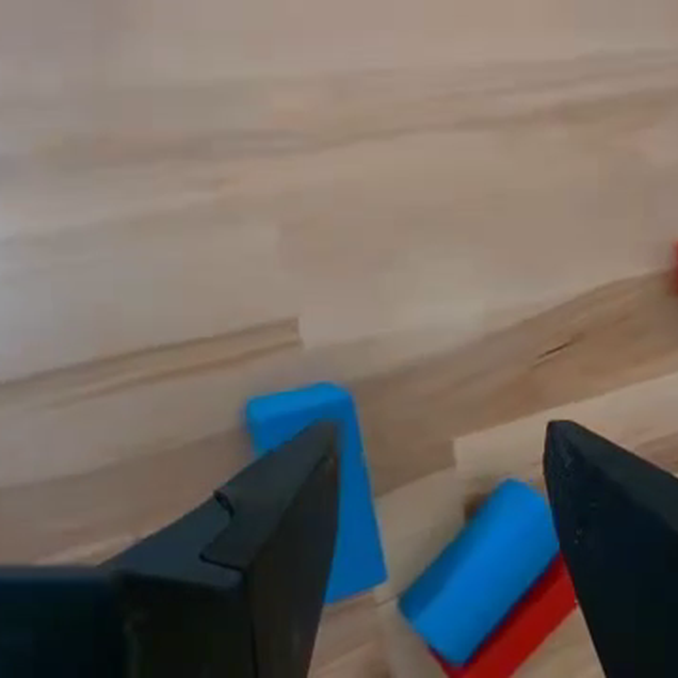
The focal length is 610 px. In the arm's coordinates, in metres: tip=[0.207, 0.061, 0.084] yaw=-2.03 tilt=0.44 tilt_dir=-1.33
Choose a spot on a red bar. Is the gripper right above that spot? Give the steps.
Red bar: pixel (511, 622)
Going straight down, the gripper lands at: (332, 385)
Gap right in the picture ≈ 0.061 m
Gap up in the picture ≈ -0.086 m
Picture right, in the arm's axes = (cos(yaw), sin(yaw)) = (cos(-2.03), sin(-2.03)) = (-0.443, -0.896)
Picture up, in the arm's axes = (-sin(yaw), cos(yaw)) = (0.896, -0.443)
Move = gap right × picture right + gap up × picture up = 0.061 × (-0.443, -0.896) + (-0.086) × (0.896, -0.443) = (-0.104, -0.017) m
New position = tip + move = (0.207, 0.061) + (-0.104, -0.017) = (0.103, 0.044) m
Length of the move = √((-0.104)² + (-0.017)²) = 0.105 m
Lined up (within 0.02 m)? 0.105 ≥ 0.02, so no
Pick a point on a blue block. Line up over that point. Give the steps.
Blue block: pixel (355, 533)
Going straight down, the gripper lands at: (332, 385)
Gap right in the picture ≈ 0.005 m
Gap up in the picture ≈ -0.046 m
Picture right, in the arm's axes = (cos(yaw), sin(yaw)) = (cos(-2.03), sin(-2.03)) = (-0.443, -0.896)
Picture up, in the arm's axes = (-sin(yaw), cos(yaw)) = (0.896, -0.443)
Move = gap right × picture right + gap up × picture up = 0.005 × (-0.443, -0.896) + (-0.046) × (0.896, -0.443) = (-0.043, 0.016) m
New position = tip + move = (0.207, 0.061) + (-0.043, 0.016) = (0.164, 0.077) m
Length of the move = √((-0.043)² + 0.016²) = 0.046 m
Lined up before the move (within 0.02 m)? 0.046 ≥ 0.02, so no
